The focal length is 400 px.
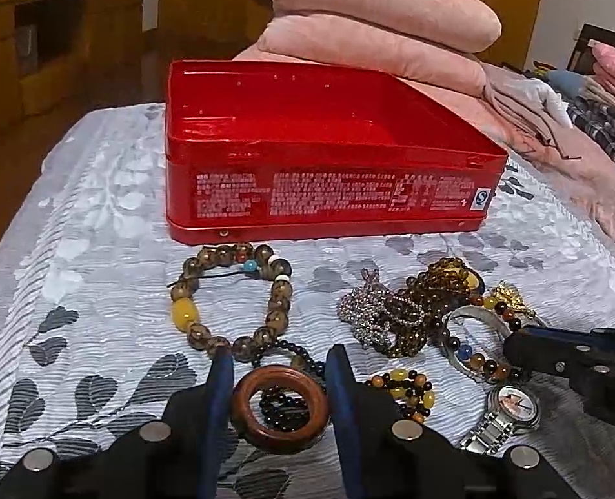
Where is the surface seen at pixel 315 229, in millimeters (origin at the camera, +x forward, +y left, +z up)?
(255, -5, 13)

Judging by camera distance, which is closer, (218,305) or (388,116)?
(218,305)

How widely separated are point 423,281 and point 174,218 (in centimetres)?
15.0

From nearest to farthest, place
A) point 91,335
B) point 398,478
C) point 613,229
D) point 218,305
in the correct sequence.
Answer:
point 398,478 → point 91,335 → point 218,305 → point 613,229

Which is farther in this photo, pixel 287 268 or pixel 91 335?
pixel 287 268

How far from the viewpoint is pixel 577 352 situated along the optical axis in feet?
0.47

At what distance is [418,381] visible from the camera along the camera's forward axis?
152mm

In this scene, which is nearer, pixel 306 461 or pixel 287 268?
pixel 306 461

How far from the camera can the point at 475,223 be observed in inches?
11.76

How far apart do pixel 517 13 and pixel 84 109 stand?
11.321 ft

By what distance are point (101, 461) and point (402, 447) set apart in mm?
61

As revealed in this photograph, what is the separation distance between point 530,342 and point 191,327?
16.6 cm

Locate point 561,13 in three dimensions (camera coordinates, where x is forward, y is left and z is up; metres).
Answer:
(2.278, -2.084, 1.882)

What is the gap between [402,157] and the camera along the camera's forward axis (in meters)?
0.24

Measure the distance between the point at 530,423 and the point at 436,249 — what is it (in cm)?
14.4

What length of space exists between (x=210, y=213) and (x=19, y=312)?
12.3 cm

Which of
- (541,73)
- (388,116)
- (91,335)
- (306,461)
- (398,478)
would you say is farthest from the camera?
(541,73)

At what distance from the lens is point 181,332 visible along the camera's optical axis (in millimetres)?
181

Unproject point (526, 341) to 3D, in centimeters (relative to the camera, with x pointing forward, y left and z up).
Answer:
(17.6, -11.2, -4.6)

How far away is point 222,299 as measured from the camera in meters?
0.20

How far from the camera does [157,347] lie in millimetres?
173

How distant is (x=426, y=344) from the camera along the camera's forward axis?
0.20m

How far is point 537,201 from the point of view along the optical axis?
14.99 inches
